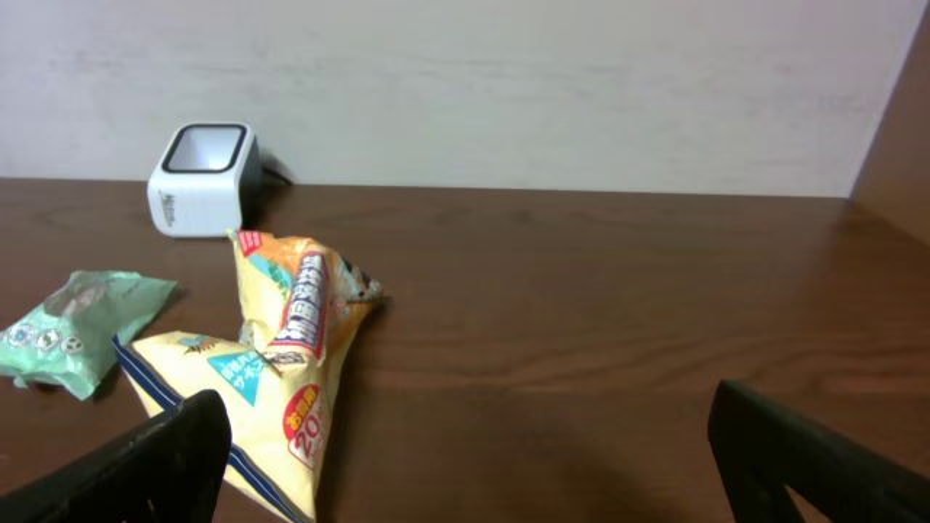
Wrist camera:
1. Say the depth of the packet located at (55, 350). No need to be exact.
29 cm
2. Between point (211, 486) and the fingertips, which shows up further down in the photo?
point (211, 486)
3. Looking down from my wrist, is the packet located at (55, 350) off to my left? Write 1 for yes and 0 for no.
1
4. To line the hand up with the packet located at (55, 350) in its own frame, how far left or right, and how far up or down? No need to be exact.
left 25 cm, then down 10 cm
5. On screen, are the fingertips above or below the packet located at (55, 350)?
below
